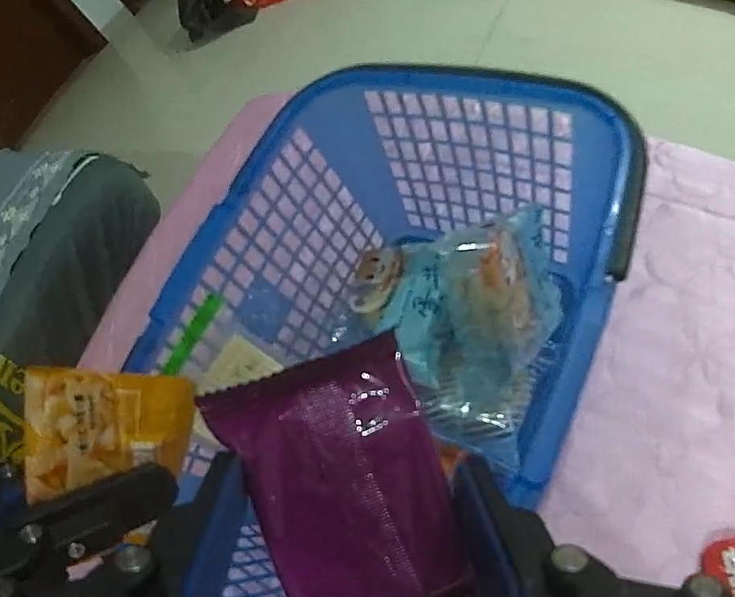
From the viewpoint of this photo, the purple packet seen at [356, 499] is 10.5cm away.
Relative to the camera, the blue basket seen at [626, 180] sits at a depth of 15.9cm.
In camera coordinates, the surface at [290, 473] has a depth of 10.7cm.
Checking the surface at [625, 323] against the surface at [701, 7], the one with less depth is the surface at [625, 323].
